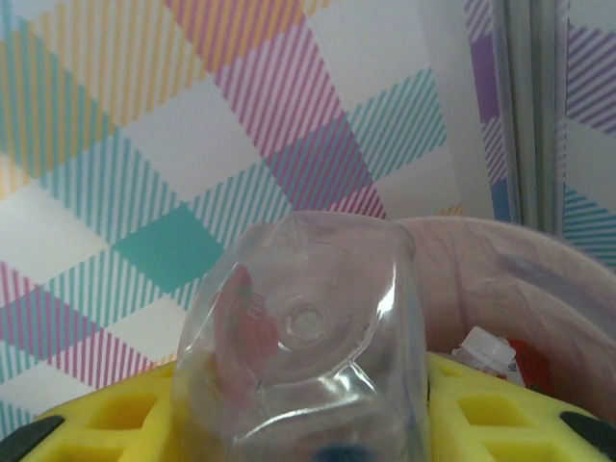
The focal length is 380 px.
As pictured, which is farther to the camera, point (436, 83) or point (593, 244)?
point (593, 244)

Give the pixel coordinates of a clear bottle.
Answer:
[303, 346]

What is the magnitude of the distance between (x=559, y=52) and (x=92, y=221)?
44.3 centimetres

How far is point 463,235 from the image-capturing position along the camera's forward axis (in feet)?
0.90

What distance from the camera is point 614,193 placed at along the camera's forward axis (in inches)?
13.80

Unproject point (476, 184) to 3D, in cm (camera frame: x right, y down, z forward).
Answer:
(20.3, -5.6, 44.1)

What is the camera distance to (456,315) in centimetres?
33.4

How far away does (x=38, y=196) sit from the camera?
32.6 centimetres

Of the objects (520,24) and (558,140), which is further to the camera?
(558,140)

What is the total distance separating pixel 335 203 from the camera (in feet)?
1.34

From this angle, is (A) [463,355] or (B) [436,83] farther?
(B) [436,83]

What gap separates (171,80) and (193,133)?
4.6cm

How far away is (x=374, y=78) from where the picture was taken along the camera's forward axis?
0.34 meters

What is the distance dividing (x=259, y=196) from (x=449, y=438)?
332 millimetres

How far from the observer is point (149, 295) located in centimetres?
42.0

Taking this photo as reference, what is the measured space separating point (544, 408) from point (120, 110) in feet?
1.07

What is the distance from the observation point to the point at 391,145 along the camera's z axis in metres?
0.38

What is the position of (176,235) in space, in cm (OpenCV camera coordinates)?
(-12.9, 0.3, 38.3)
